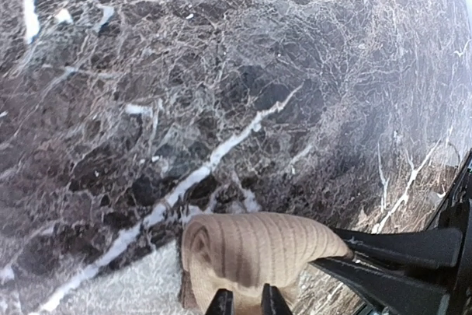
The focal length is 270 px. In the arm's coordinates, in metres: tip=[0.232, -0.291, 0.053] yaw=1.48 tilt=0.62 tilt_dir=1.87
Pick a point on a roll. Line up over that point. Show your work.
Roll: pixel (248, 257)
Going straight down, the gripper lands at: (229, 280)
Error right in the picture ≈ 0.007 m
Error up in the picture ≈ 0.011 m
Picture right, in the arm's axes = (cos(yaw), sin(yaw)) = (cos(1.48), sin(1.48)) = (0.091, 0.996)
Picture up, in the arm's axes = (-sin(yaw), cos(yaw)) = (-0.996, 0.091)
Move = error right × picture right + error up × picture up = 0.007 × (0.091, 0.996) + 0.011 × (-0.996, 0.091) = (-0.010, 0.008) m
Goal = tip + move = (0.232, -0.291) + (-0.010, 0.008) = (0.222, -0.283) m
Distance to move = √((-0.010)² + 0.008²) = 0.013 m
Lined up to begin with (within 0.02 m)? 0.013 < 0.02, so yes
